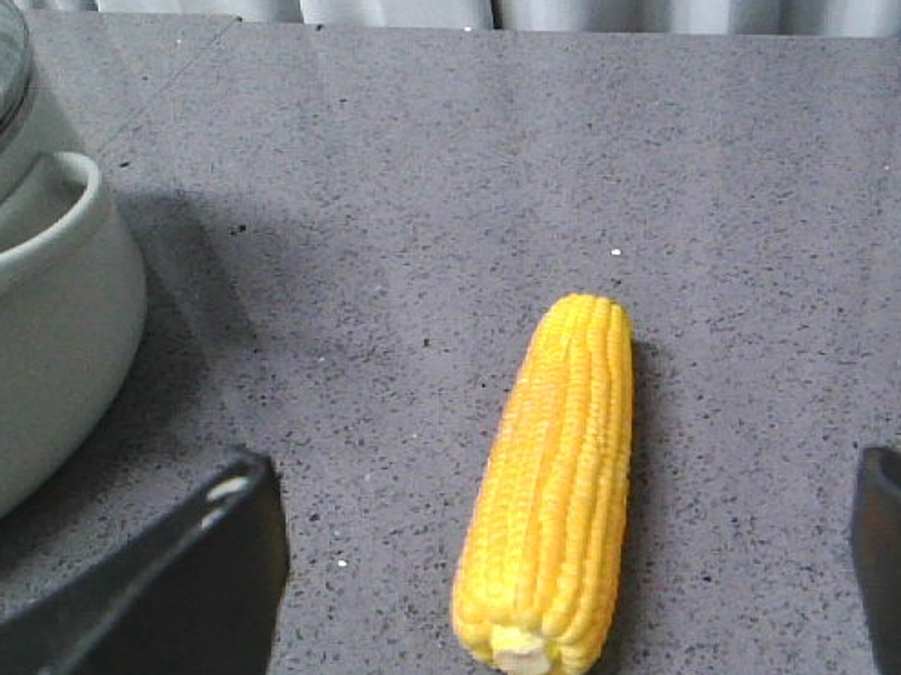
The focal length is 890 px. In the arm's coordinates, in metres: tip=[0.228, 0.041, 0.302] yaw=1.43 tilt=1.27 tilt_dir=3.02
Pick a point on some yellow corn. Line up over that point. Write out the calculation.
Yellow corn: pixel (536, 586)
Where the gripper would land: below the picture
Gap right in the picture ≈ -0.022 m
Gap up in the picture ≈ 0.079 m
Picture right, in the arm's axes = (cos(yaw), sin(yaw)) = (cos(1.43), sin(1.43)) = (0.140, 0.990)
Picture up, in the arm's axes = (-sin(yaw), cos(yaw)) = (-0.990, 0.140)
Move = gap right × picture right + gap up × picture up = -0.022 × (0.140, 0.990) + 0.079 × (-0.990, 0.140) = (-0.081, -0.011) m
New position = tip + move = (0.228, 0.041) + (-0.081, -0.011) = (0.147, 0.030) m
Distance to move = √((-0.081)² + (-0.011)²) = 0.082 m
Lined up before moving (within 0.02 m)? 0.082 ≥ 0.02, so no
